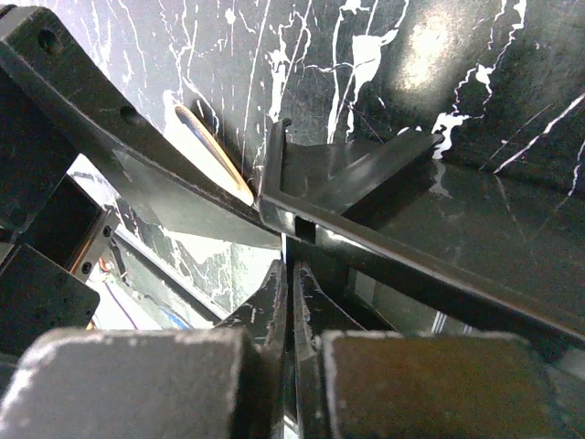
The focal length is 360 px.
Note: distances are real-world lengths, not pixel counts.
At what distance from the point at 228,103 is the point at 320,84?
0.227ft

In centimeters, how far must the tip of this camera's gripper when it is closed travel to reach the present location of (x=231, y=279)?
17.1

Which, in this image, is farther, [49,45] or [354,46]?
[354,46]

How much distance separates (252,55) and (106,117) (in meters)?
0.085

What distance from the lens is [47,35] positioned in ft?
0.378

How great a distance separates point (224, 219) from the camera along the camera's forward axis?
0.501ft

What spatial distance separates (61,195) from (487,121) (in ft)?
0.576

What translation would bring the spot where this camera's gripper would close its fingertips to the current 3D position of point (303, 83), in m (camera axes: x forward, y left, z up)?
(0.019, -0.005, 0.085)

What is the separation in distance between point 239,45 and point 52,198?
11.5 cm

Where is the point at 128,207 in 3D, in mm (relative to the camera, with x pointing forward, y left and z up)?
(392, 185, 18)

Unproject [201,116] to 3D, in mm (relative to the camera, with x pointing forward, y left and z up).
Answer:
(231, 61, 69)

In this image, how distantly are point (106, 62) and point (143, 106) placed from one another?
4.9 centimetres

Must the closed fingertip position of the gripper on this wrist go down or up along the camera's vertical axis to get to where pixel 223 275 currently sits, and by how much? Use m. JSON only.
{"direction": "down", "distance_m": 0.027}

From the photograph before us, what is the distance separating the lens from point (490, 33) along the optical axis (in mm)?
113

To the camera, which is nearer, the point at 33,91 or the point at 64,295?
the point at 33,91

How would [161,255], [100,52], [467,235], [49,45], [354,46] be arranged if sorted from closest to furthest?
1. [467,235]
2. [49,45]
3. [354,46]
4. [100,52]
5. [161,255]

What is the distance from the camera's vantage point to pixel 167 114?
0.256 meters

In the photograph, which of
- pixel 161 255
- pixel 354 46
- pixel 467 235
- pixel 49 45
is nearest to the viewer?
pixel 467 235

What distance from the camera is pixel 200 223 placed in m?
0.163

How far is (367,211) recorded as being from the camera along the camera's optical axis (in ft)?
0.333

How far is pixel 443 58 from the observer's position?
12.5cm

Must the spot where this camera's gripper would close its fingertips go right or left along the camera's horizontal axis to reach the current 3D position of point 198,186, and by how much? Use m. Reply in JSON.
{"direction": "left", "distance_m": 0.037}

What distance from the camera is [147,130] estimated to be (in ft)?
0.451

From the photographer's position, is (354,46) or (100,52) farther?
(100,52)

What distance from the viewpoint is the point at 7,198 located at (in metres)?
0.119

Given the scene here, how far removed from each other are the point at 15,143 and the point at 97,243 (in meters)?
0.061

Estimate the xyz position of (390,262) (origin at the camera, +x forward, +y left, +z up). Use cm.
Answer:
(8.0, -2.1, -0.9)
